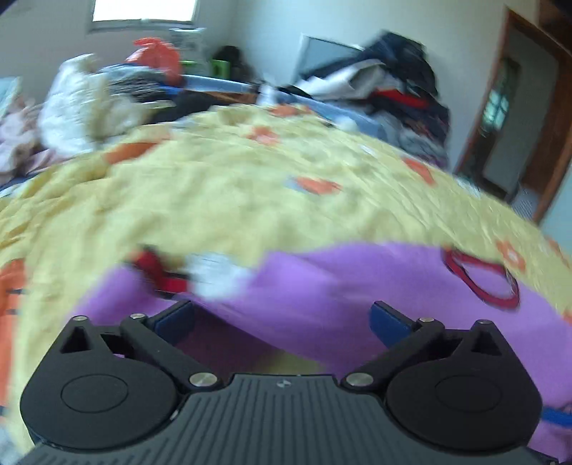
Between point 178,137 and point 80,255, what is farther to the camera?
point 178,137

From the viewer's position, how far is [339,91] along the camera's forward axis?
1620 millimetres

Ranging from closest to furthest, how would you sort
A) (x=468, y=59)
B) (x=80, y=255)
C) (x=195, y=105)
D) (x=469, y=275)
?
(x=80, y=255)
(x=469, y=275)
(x=195, y=105)
(x=468, y=59)

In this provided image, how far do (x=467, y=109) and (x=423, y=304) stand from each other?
2.42m

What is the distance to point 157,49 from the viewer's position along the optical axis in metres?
0.99

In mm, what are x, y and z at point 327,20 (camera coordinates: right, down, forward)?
(410, -2021, 1821)

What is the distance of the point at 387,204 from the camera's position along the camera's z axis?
16.14 inches

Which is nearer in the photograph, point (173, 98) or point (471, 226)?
point (471, 226)

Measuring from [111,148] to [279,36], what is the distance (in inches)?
99.88

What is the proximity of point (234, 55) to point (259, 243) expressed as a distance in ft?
8.97

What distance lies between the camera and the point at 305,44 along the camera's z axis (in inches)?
79.63

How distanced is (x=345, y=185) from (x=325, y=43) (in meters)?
2.31

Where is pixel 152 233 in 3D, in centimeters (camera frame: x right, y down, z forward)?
(-13.7, -0.7, 25.6)

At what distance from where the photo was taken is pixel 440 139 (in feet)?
5.69

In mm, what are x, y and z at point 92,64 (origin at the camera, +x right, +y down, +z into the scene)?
(-433, -399, 387)

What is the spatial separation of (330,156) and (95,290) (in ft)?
1.52

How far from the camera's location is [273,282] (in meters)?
0.22

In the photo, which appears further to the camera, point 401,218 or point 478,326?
point 401,218

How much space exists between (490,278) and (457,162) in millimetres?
2294

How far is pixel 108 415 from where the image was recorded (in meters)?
0.04

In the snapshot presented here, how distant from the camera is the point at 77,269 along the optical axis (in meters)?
0.20

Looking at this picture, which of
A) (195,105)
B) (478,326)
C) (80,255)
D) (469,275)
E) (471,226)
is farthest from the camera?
(195,105)

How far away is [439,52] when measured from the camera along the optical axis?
1561mm
